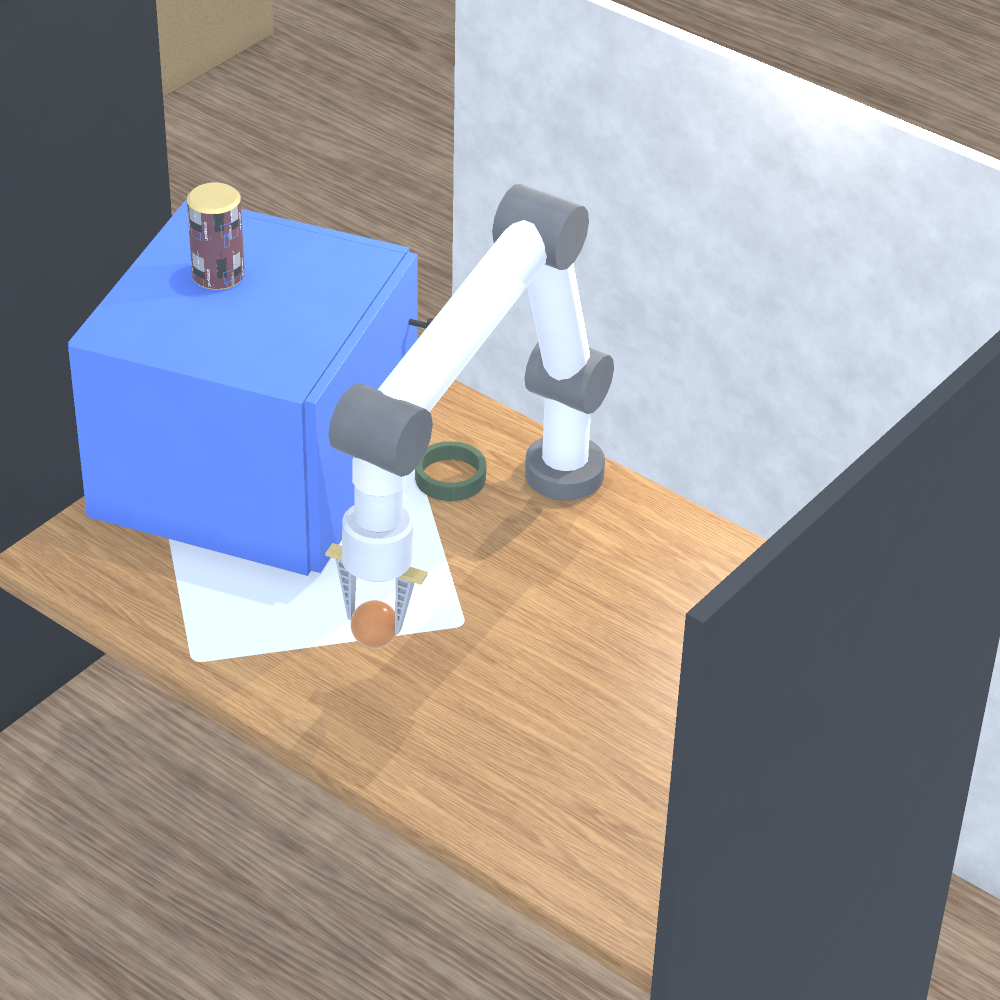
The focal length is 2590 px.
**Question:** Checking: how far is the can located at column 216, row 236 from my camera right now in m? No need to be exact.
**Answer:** 3.2

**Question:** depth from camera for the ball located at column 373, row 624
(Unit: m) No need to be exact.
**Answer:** 3.0

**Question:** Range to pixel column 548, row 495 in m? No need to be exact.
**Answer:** 3.4

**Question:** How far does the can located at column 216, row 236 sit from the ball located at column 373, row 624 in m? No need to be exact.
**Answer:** 0.5

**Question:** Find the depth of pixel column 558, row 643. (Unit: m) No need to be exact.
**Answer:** 3.2

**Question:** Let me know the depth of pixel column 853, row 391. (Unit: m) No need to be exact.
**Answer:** 3.5

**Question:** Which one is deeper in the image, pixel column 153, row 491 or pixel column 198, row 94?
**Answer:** pixel column 198, row 94

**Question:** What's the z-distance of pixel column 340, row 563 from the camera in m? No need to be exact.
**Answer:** 3.0

